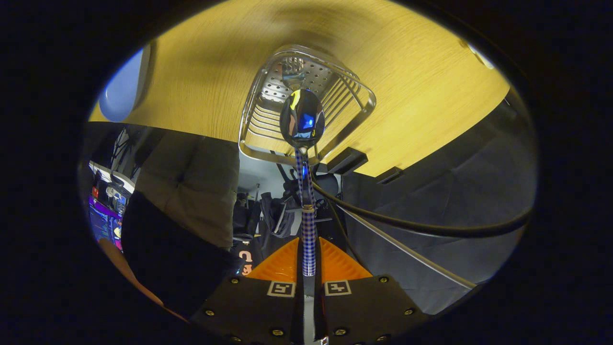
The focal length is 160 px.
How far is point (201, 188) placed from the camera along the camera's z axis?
332mm

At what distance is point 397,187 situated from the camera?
0.834 meters

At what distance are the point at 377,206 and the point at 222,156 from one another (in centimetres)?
93.8

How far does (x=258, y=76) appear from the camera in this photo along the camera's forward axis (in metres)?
0.141

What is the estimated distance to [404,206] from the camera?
753 mm

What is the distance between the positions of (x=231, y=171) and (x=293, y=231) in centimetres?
81.2

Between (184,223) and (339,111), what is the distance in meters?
0.390

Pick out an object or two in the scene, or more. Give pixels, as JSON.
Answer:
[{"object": "black cable", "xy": [431, 229]}, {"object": "plate", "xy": [122, 88]}, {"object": "table", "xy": [201, 76]}, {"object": "wire cutlery holder", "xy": [313, 76]}]

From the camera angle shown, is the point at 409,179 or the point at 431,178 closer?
the point at 431,178

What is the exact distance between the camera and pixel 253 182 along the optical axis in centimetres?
180.4

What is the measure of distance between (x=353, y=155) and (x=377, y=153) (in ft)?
0.208

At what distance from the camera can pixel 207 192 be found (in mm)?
340

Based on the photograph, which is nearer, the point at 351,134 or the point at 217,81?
the point at 217,81

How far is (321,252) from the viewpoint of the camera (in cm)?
10.7

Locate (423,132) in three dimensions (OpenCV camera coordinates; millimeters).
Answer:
(230, -108, 245)

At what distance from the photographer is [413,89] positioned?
157 millimetres

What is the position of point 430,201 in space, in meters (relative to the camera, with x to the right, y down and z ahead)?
(0.596, 0.125, 0.604)

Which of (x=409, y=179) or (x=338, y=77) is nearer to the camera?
(x=338, y=77)
